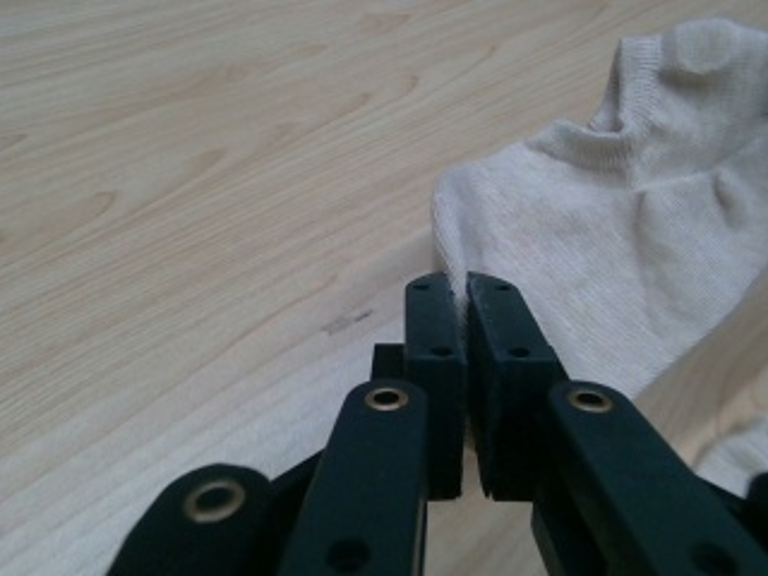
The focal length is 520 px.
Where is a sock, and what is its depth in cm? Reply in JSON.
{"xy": [630, 212], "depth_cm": 15.7}
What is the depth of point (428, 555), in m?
0.139
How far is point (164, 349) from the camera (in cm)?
17.4
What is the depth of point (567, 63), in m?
0.314
